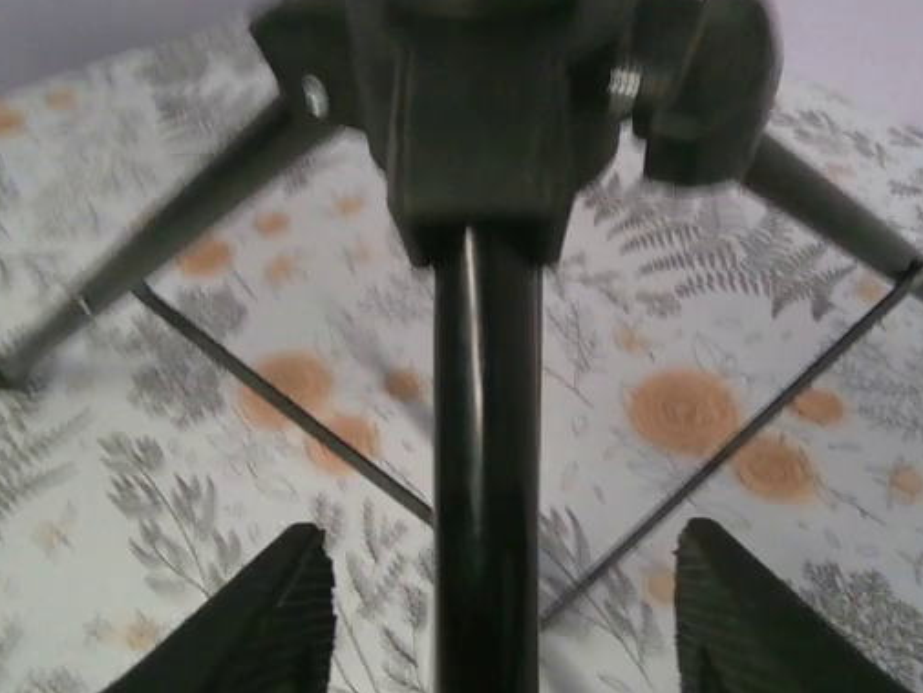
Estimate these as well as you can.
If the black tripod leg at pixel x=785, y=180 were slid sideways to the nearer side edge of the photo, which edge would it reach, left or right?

right

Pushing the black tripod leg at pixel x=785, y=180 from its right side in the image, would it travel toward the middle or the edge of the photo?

the middle

